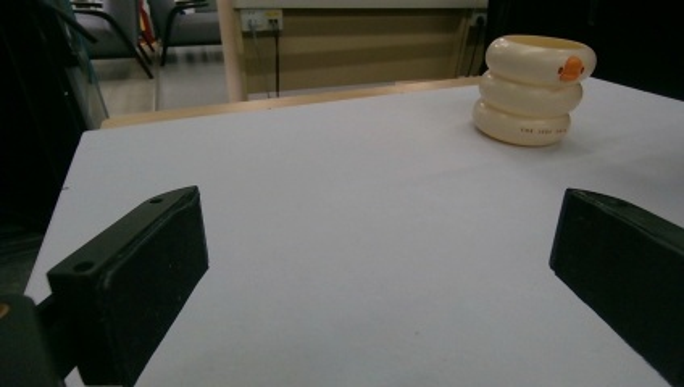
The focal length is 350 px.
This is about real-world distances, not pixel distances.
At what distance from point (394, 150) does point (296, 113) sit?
0.14 meters

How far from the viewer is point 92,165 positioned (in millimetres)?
310

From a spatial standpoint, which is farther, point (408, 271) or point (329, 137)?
point (329, 137)

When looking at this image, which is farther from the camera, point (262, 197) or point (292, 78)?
point (292, 78)

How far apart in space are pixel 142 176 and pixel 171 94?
2570mm

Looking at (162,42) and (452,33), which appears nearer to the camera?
(452,33)

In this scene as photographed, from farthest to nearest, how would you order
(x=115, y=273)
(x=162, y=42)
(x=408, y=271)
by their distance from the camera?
(x=162, y=42), (x=408, y=271), (x=115, y=273)

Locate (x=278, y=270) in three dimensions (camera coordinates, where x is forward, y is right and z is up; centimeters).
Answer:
(21.3, -3.9, -4.6)

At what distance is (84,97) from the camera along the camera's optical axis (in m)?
1.30

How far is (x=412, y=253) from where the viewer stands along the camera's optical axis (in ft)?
0.75

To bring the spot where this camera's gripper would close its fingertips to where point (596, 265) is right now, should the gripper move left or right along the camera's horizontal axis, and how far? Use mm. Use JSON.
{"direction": "right", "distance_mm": 51}

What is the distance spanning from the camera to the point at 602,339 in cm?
17.9

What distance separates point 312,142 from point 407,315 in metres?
0.22

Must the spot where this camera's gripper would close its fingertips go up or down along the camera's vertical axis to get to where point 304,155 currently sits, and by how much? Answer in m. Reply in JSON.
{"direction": "up", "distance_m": 0.039}

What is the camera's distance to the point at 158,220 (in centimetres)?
7.3

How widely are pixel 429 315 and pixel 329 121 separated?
0.910ft

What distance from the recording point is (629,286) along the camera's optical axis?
7.4cm

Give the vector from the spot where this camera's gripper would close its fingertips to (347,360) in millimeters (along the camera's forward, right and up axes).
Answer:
(54, -7, -77)

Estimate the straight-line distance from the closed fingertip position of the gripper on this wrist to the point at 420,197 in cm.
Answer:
18.1

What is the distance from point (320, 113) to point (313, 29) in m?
1.28

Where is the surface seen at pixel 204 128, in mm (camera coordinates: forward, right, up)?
(383, -151, 72)

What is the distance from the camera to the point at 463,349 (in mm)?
172

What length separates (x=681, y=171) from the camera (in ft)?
1.12

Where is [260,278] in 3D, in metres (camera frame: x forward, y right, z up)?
(0.207, -0.048, -0.050)

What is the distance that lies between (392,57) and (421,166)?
5.148 feet

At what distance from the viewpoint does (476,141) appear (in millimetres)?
384

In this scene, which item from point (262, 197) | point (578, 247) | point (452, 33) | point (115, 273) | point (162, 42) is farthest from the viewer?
point (162, 42)
